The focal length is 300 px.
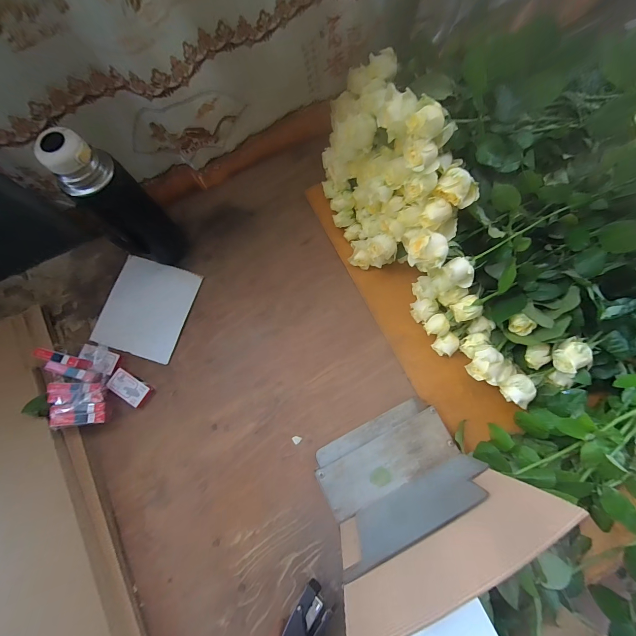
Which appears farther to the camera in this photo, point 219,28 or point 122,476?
point 122,476

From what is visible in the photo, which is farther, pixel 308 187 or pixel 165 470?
pixel 308 187

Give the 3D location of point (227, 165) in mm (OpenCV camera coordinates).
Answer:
(-181, -307, 597)

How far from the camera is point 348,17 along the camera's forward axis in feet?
1.461

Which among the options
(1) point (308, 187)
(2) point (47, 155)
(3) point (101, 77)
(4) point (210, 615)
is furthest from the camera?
(1) point (308, 187)

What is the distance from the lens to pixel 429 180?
1.276 feet

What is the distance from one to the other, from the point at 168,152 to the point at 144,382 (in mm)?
414

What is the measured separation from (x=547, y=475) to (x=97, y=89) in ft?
2.606

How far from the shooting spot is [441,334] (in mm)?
488

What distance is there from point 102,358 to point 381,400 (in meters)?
0.477

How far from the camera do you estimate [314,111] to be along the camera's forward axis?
0.577 m

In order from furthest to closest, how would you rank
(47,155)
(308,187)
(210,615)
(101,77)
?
(308,187) > (210,615) > (101,77) > (47,155)

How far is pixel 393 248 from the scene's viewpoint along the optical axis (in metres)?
0.482

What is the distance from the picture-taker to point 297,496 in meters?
0.482

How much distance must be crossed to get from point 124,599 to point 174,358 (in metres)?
0.352

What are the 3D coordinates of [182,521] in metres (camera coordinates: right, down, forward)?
(-0.215, 0.323, 0.475)

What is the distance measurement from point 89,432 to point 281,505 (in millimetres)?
340

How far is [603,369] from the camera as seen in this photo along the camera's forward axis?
0.451 metres

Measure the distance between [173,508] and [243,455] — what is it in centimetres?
13.1

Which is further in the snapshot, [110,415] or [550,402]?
[110,415]

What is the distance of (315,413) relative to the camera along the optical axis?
0.509 m

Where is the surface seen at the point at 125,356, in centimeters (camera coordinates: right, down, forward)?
(-34.2, 6.9, 53.5)

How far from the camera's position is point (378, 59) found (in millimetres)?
446
